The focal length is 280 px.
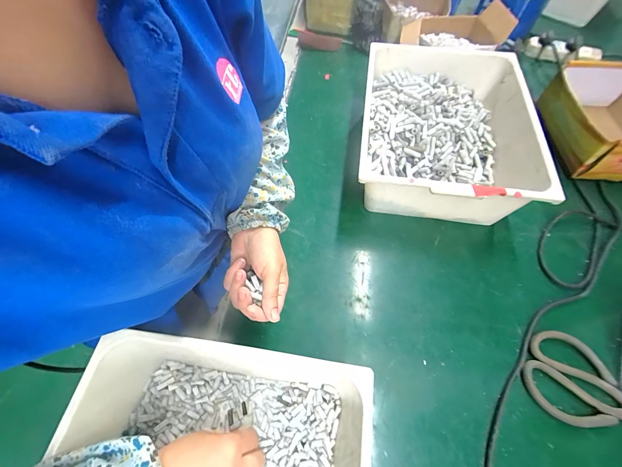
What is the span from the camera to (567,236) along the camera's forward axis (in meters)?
0.45

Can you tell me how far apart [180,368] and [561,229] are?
2.005 feet

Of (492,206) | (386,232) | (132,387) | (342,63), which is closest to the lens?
(132,387)

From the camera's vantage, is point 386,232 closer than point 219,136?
No

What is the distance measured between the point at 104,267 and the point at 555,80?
2.898ft

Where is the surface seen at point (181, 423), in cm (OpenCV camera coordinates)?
(-15.7, 23.0, 33.6)

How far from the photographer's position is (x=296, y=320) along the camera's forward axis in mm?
422

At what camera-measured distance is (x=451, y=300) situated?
1.396 ft

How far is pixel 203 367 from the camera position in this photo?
1.198 feet

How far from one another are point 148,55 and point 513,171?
1.850 ft

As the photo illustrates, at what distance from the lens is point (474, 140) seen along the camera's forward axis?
54.1cm

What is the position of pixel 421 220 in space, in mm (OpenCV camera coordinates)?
(197, -24, 494)

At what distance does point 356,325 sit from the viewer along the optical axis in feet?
1.36

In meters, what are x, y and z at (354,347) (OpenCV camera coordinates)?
(0.062, 0.163, 0.397)

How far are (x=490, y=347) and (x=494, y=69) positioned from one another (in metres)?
0.54

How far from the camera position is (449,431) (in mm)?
348

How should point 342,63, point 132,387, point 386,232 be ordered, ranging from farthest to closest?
point 342,63
point 386,232
point 132,387

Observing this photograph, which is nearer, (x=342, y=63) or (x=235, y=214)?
(x=235, y=214)

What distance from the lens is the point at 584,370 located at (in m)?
0.36

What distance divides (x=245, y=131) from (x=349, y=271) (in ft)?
0.96

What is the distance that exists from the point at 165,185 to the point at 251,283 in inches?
6.00

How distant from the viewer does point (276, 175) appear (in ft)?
1.09
